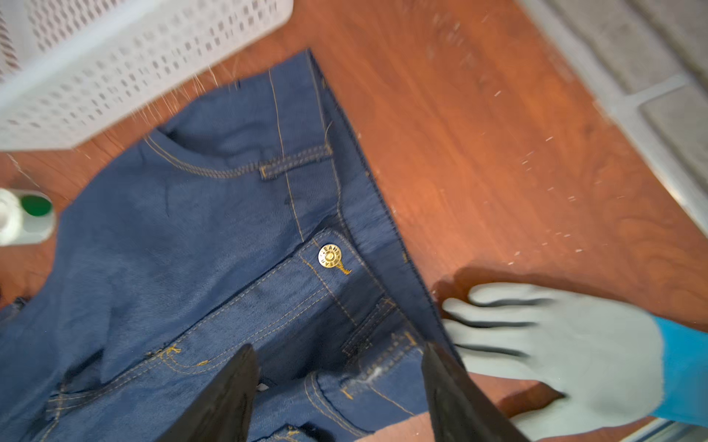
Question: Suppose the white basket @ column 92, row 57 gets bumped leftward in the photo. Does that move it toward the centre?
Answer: No

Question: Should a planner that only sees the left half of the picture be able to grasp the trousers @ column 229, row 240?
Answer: Yes

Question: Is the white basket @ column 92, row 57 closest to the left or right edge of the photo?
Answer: Left

